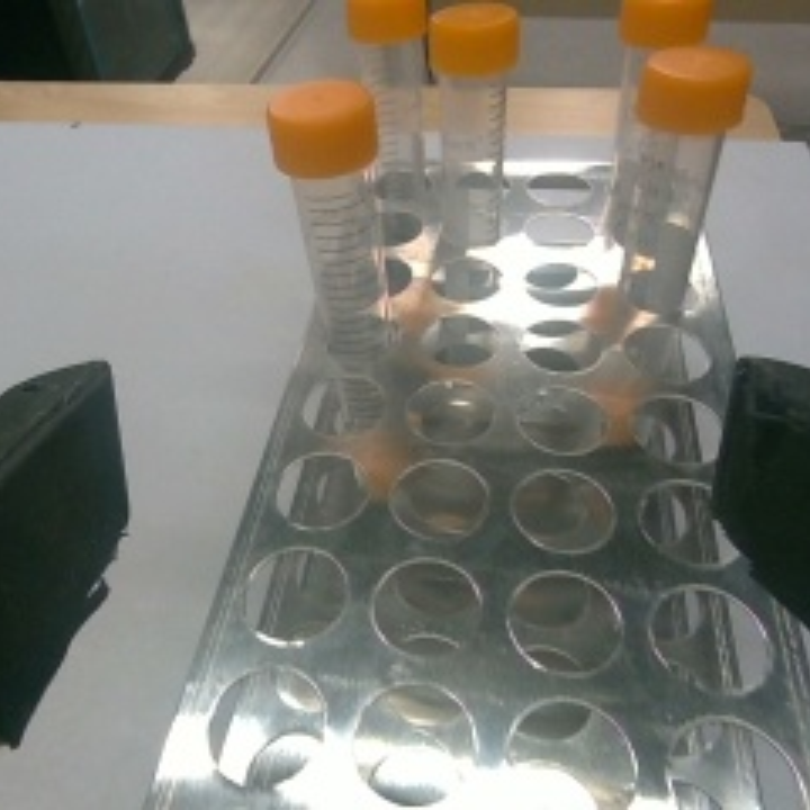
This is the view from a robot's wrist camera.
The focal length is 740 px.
Operator: Does the orange cap at column 322, row 109 surpass 38 mm in width? Write 1 for yes and 0 for no.
Robot: 0
Operator: Could you estimate how far the orange-capped tube at column 693, row 75 is from the camera?
Robot: 142 mm
